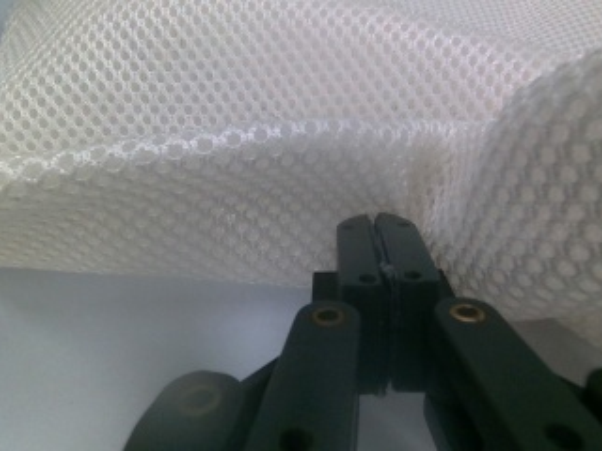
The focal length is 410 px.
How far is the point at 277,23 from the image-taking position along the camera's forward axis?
138 millimetres

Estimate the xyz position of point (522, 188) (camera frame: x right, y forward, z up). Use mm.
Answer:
(44, 78, 7)

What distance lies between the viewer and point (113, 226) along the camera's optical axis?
11.0 cm

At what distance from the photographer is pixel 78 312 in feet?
0.46

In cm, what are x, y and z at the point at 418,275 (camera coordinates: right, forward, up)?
(2.4, 8.1, -1.0)

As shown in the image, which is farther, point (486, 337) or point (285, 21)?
point (285, 21)

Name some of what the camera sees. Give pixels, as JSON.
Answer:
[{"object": "mesh", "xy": [221, 113]}]

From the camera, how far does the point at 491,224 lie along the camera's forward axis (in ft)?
0.29

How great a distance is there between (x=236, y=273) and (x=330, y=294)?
0.05 metres

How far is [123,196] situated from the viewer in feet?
0.34

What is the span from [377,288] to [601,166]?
0.04 meters

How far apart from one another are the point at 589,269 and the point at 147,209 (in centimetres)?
10.0

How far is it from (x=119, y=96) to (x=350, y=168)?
0.08m

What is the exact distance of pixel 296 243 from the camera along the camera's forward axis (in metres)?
0.12

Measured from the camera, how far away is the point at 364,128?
112mm

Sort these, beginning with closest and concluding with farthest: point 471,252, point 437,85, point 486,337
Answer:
point 486,337 < point 471,252 < point 437,85

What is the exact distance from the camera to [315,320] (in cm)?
7.0

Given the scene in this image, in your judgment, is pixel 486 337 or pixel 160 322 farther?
pixel 160 322
